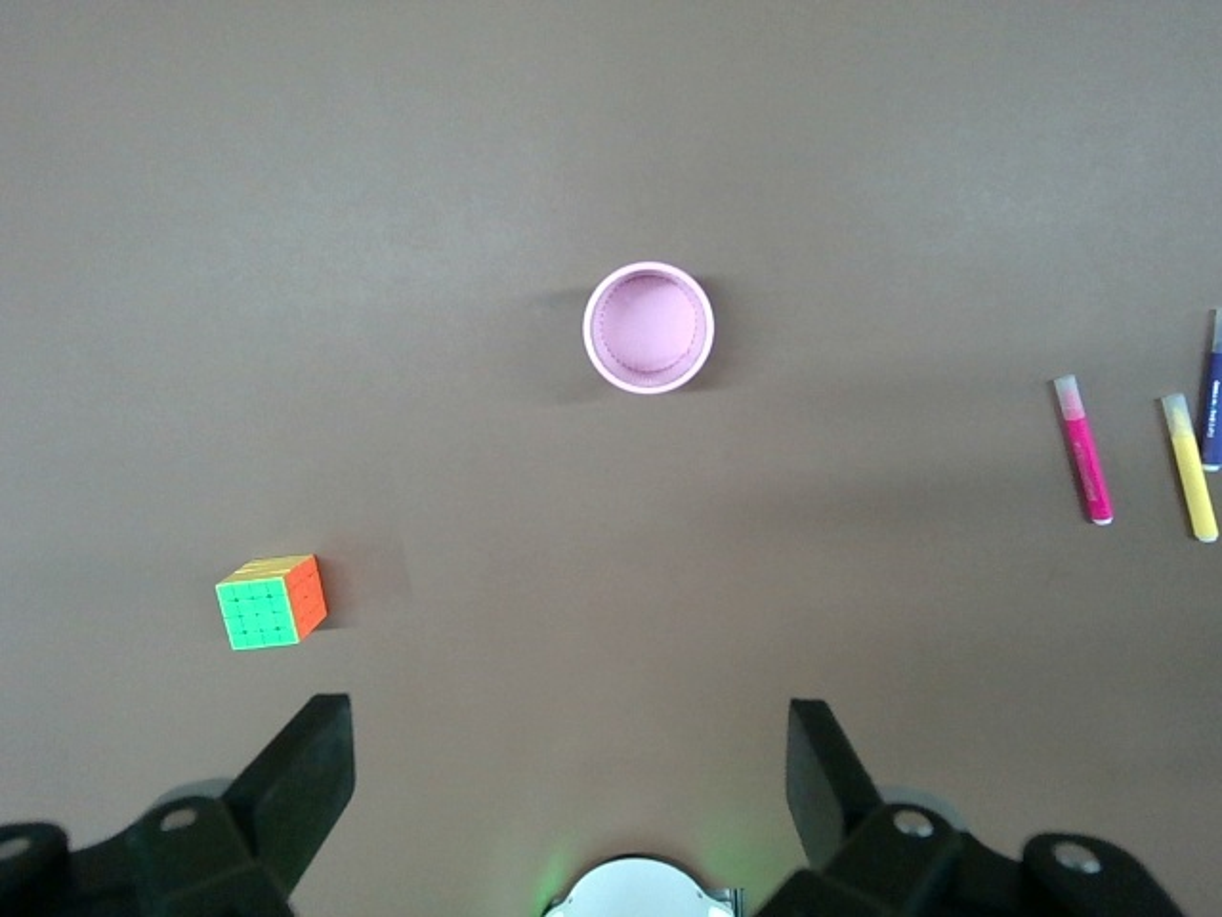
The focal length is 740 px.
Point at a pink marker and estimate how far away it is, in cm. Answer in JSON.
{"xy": [1083, 451], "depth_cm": 60.3}
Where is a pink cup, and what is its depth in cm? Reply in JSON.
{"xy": [650, 331], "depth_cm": 59.8}
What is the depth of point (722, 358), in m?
0.606
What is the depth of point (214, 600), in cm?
67.0
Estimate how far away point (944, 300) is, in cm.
58.9
